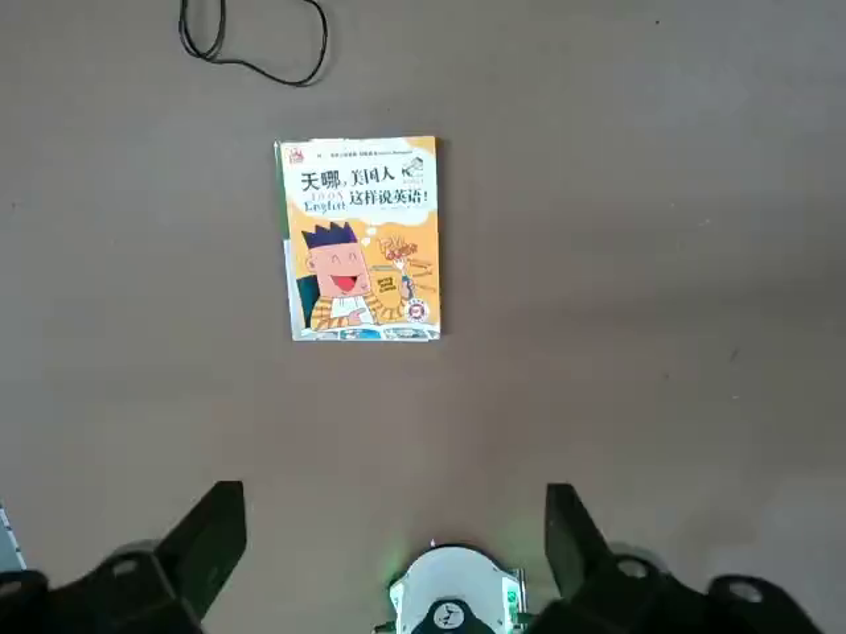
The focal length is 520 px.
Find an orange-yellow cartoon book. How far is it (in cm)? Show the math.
Location: (360, 197)
Edge pixels: (355, 140), (360, 338)
Span in pixels = √((360 − 355)² + (338 − 140)²) = 198 px
Physical span ≈ 23.4 cm
Depth = focal length × physical span / span in pixels = 520 × 23.4 / 198 = 61.5 cm
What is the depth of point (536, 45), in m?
0.56
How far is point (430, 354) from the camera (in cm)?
66.2
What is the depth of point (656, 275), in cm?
61.8
